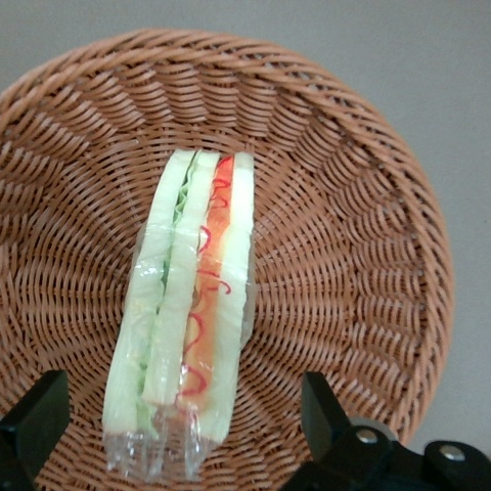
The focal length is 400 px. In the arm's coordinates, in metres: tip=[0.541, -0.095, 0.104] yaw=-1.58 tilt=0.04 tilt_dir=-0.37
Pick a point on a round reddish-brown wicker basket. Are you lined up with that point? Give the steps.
Round reddish-brown wicker basket: at (10, 205)
Going straight down, the gripper lands at: (188, 377)
Error right in the image ~ -0.108 m
Error up in the image ~ 0.071 m
Image right, in the arm's axes = (cos(yaw), sin(yaw)) = (cos(-1.58), sin(-1.58)) = (-0.009, -1.000)
Image up, in the arm's axes = (-sin(yaw), cos(yaw)) = (1.000, -0.009)
Move = error right * image right + error up * image up = -0.108 * (-0.009, -1.000) + 0.071 * (1.000, -0.009) = (0.072, 0.107) m
New position = tip + move = (0.541, -0.095) + (0.072, 0.107) = (0.613, 0.012) m
Length of the move = sqrt(0.072**2 + 0.107**2) = 0.129 m
Lined up (within 0.02 m)? 0.129 >= 0.02, so no
